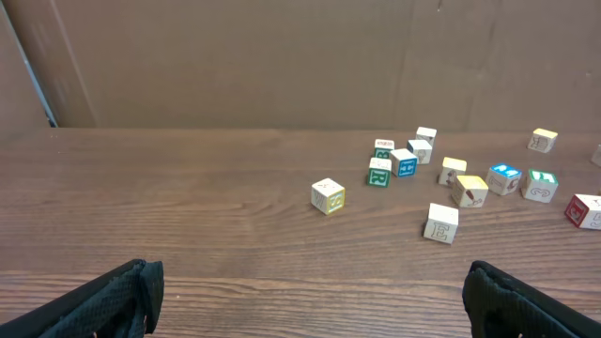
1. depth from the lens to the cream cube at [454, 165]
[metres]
It's 0.431 meters away.
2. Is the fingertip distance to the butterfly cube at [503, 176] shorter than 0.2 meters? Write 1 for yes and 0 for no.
0
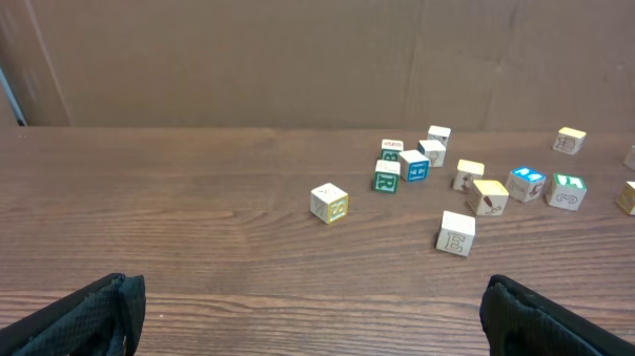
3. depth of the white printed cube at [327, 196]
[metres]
It's 0.380 meters away.
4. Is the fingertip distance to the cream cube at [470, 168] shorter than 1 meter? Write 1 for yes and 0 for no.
1
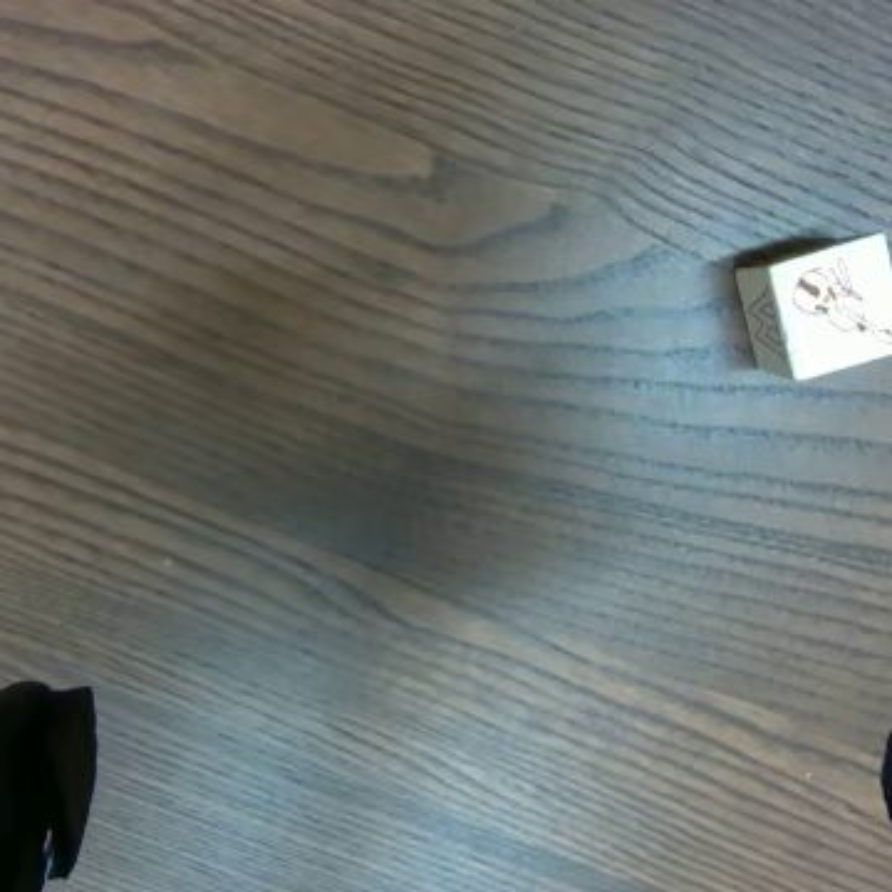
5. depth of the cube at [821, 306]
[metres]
It's 0.203 meters away.
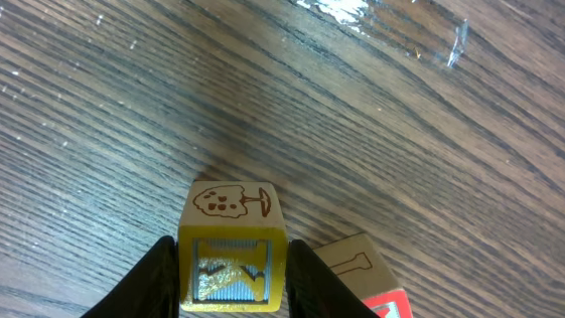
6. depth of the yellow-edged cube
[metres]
It's 0.089 meters away.
